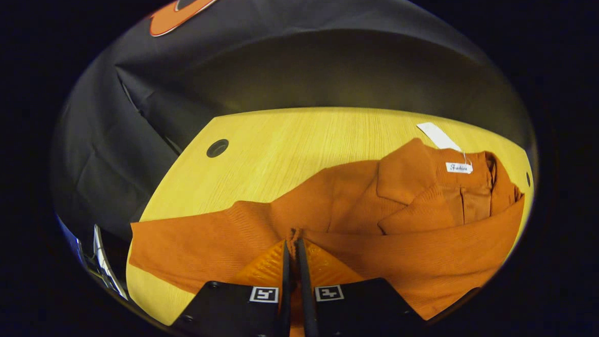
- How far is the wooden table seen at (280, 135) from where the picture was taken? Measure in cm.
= 28.4
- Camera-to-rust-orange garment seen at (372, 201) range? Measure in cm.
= 16.4
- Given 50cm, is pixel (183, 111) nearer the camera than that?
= Yes
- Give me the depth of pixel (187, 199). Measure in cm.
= 23.4
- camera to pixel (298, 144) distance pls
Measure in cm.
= 26.0
